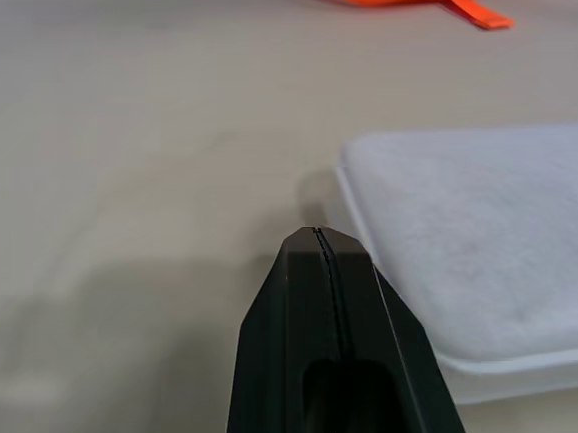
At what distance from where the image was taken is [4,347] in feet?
0.388

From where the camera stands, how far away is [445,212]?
4.42 inches

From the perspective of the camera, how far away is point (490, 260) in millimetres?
101

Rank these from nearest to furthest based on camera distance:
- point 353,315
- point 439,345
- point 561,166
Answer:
point 353,315
point 439,345
point 561,166

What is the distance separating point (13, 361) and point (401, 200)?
12.4 centimetres

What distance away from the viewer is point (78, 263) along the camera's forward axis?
13.8 centimetres

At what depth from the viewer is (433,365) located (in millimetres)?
60

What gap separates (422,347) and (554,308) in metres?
0.053

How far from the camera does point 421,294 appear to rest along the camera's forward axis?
95 millimetres

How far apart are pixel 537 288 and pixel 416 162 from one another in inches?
1.97

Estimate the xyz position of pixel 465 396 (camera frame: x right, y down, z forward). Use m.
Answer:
(0.042, 0.043, 0.093)

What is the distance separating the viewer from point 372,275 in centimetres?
7.1

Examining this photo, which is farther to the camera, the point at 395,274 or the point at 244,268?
the point at 244,268

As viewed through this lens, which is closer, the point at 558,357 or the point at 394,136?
the point at 558,357

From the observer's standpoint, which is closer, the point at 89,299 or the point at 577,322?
the point at 577,322

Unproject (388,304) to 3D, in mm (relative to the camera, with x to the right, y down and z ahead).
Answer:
(17, 15, 67)

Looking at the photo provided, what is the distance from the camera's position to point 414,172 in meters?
0.123

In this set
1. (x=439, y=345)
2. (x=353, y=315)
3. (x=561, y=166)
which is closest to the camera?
(x=353, y=315)

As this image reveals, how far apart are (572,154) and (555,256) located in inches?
1.92

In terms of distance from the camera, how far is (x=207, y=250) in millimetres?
143

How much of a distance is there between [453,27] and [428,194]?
0.780 feet

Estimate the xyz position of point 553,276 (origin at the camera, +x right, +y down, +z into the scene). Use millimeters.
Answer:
(67, 15, 99)

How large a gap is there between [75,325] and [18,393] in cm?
2.2
